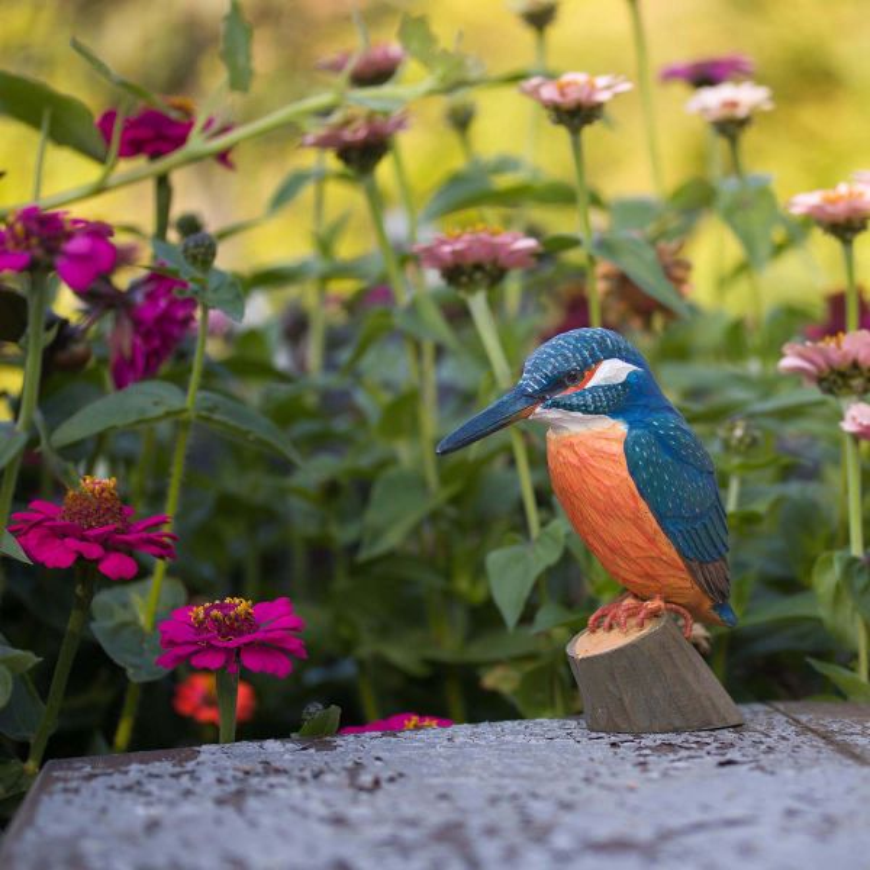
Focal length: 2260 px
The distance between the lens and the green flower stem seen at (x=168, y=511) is 800 millimetres.
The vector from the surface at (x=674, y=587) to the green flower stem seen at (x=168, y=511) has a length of 186 millimetres.
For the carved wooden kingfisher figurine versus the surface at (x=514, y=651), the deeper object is the surface at (x=514, y=651).
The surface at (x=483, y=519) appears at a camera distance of 973 millimetres.
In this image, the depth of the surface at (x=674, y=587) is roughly 731 millimetres.
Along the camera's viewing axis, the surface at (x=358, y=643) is 946 millimetres out.
